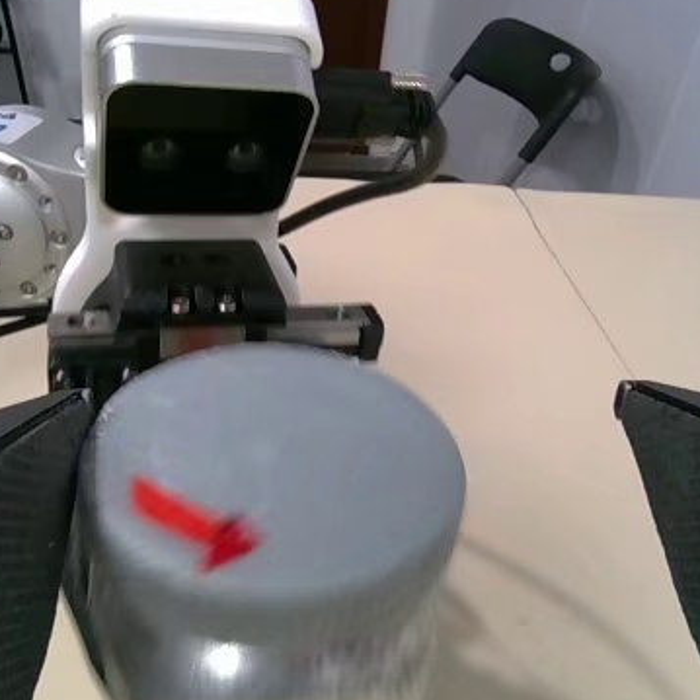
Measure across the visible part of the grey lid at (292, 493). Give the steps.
Real size: about 4.5 cm
Edges: (80, 493), (463, 493)
Apparent size = 463 - 80 = 383 px
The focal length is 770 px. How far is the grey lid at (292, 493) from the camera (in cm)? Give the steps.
Depth = focal length * real size / apparent size = 770 * 4.5 / 383 = 9.0 cm
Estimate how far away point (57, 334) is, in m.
0.147
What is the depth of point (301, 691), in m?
0.080
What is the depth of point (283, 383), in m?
0.105
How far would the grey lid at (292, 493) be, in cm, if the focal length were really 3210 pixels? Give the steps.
Depth = focal length * real size / apparent size = 3210 * 4.5 / 383 = 37.7 cm
